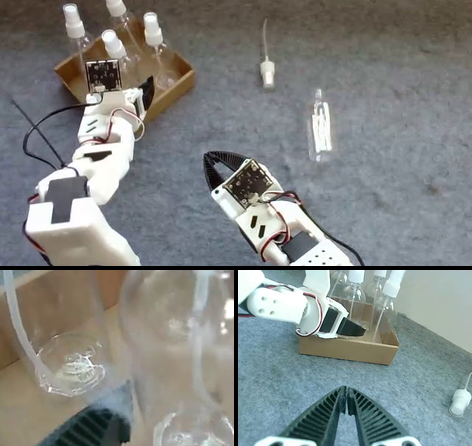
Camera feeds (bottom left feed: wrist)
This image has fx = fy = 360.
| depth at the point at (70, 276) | 13.1 cm |
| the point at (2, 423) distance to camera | 16.7 cm |
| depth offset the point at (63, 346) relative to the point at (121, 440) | 4.0 cm |
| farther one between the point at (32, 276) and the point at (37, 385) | the point at (37, 385) |
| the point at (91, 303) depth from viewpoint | 15.2 cm |
